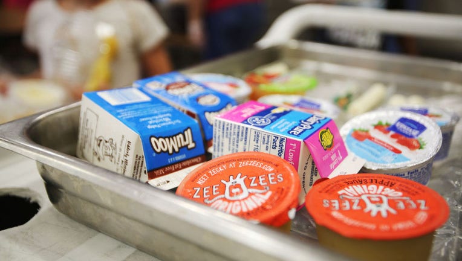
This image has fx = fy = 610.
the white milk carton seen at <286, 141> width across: 62 millimeters
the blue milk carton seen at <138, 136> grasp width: 57 millimeters
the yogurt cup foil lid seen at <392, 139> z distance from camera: 441 millimeters
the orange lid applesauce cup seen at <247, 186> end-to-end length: 68 millimeters
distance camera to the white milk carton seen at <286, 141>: 393 millimeters
